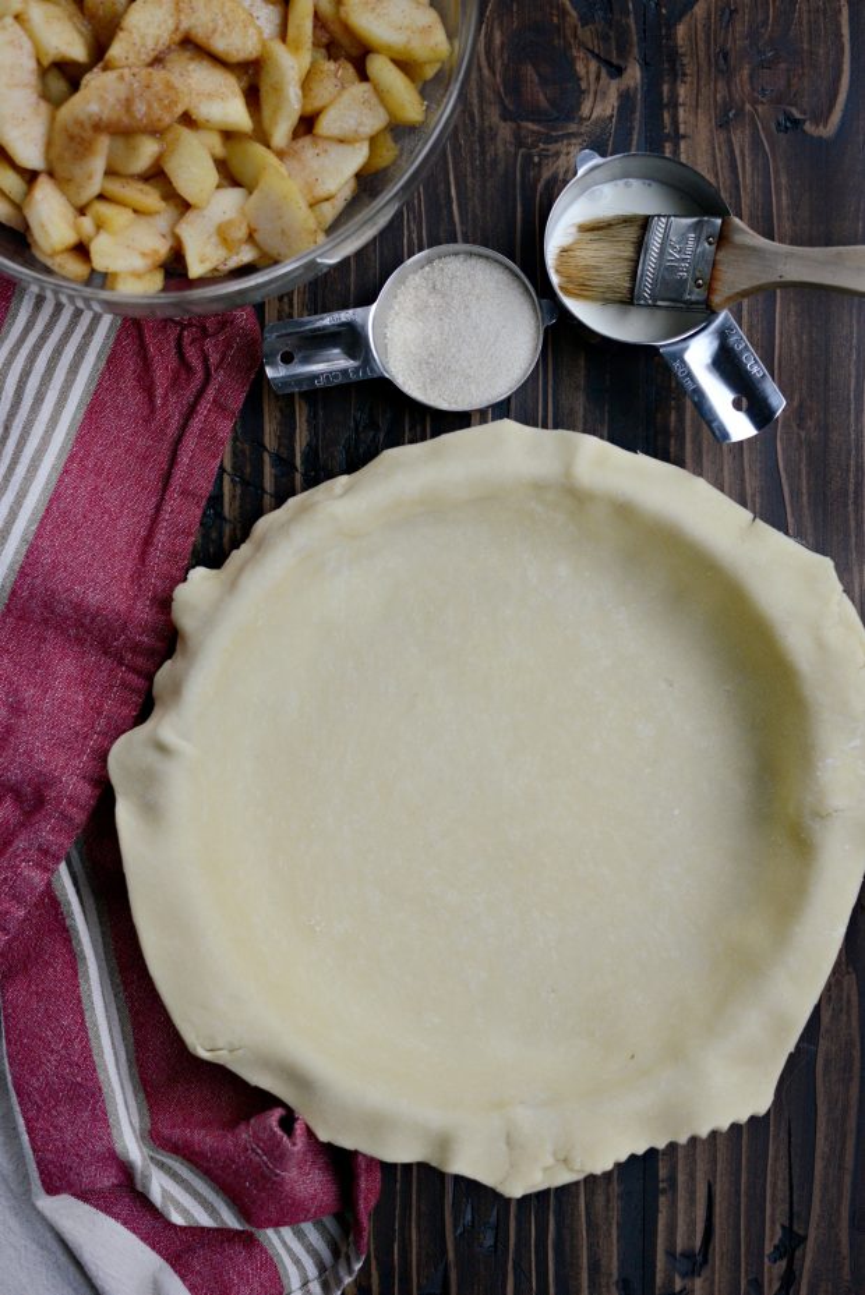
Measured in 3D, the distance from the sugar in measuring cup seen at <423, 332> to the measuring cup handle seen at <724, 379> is one hundred fourteen millimetres.
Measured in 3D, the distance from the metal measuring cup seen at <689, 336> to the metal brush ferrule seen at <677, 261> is twenty-eight millimetres.
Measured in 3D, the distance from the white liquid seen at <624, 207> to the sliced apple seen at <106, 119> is two hundred four millimetres.
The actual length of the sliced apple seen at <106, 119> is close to forty-eight millimetres.
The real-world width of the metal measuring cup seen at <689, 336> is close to sixty-four millimetres.
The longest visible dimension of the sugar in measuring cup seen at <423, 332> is one hundred ten millimetres.
